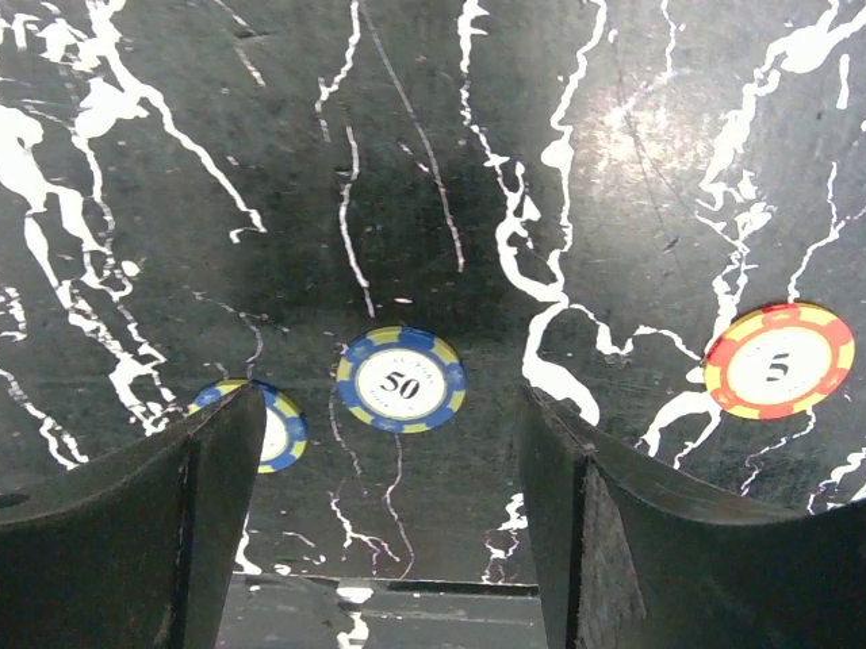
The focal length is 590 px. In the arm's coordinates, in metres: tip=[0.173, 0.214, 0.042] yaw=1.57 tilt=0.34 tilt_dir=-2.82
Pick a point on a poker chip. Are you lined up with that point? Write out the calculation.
Poker chip: pixel (401, 381)
Spot straight below the gripper: (399, 338)
Offset right in the picture ≈ 0.001 m
Offset up in the picture ≈ -0.016 m
Picture right, in the arm's axes = (cos(yaw), sin(yaw)) = (cos(1.57), sin(1.57)) = (0.001, 1.000)
Picture up, in the arm's axes = (-sin(yaw), cos(yaw)) = (-1.000, 0.001)
Move = offset right · picture right + offset up · picture up = 0.001 · (0.001, 1.000) + (-0.016) · (-1.000, 0.001) = (0.016, 0.001) m
Goal = tip + move = (0.173, 0.214) + (0.016, 0.001) = (0.189, 0.215) m
Length of the move = √(0.016² + 0.001²) = 0.016 m
Lined up (within 0.02 m)? 0.016 < 0.02, so yes
